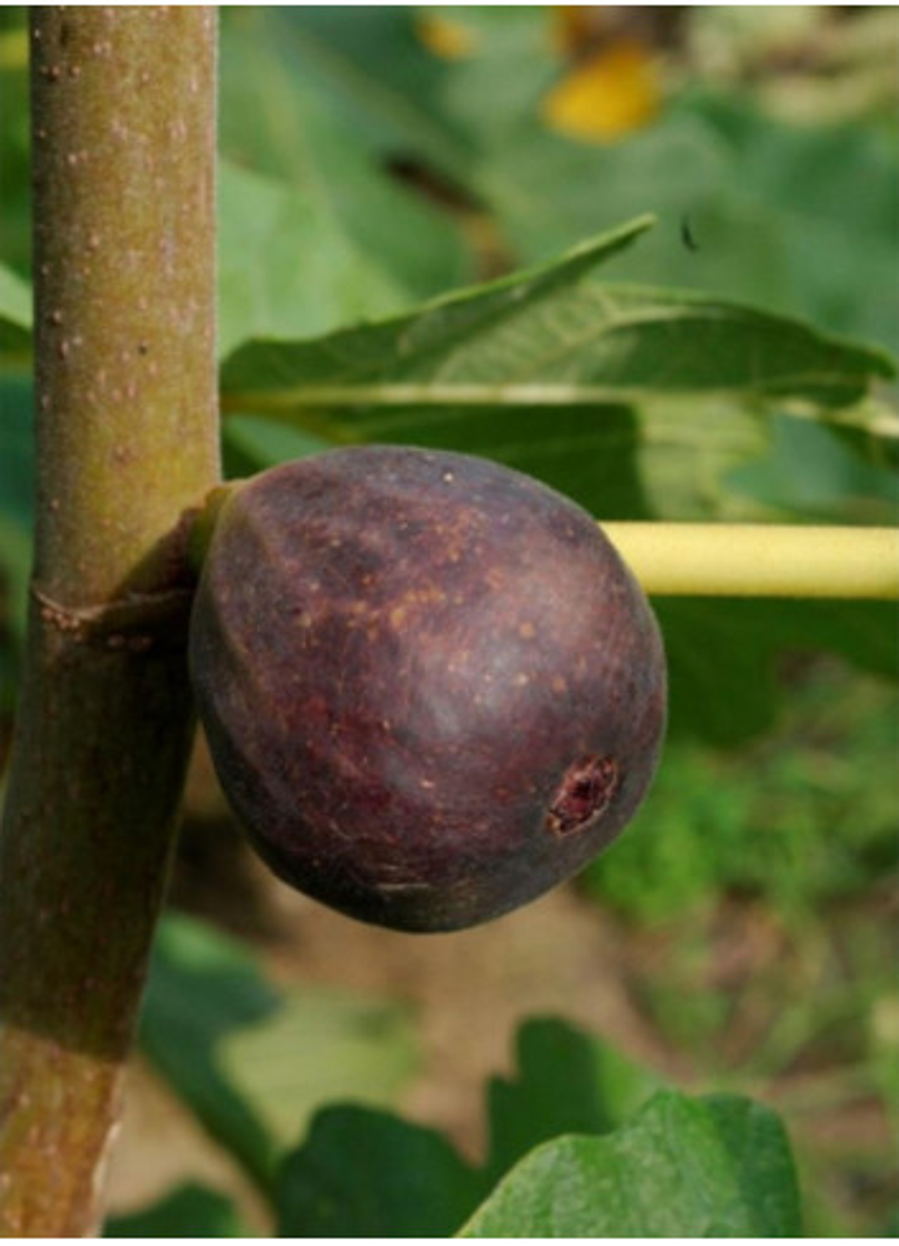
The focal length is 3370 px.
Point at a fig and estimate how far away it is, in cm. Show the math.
Location: (421, 681)
Edges: (258, 477), (574, 870)
Apparent size = √((574 − 258)² + (870 − 477)²) = 504 px
Actual size ≈ 5.0 cm
Distance = focal length × actual size ÷ apparent size = 3370 × 5.0 ÷ 504 = 33.4 cm
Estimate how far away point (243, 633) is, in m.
0.336
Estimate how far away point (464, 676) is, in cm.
32.9
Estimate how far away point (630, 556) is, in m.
0.346
